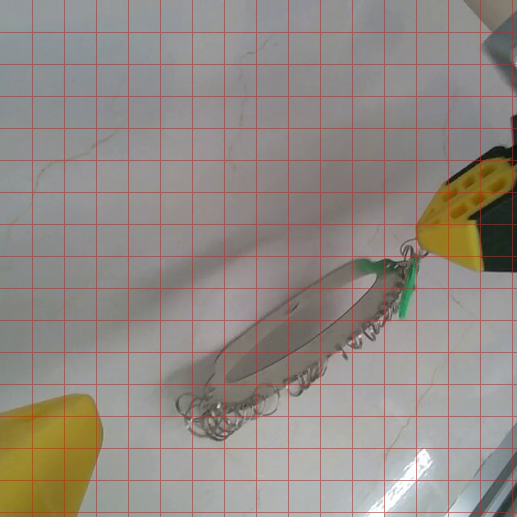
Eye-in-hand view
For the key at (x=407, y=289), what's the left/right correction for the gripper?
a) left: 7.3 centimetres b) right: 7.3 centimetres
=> b)
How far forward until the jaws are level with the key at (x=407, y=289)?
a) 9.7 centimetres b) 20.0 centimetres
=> b)
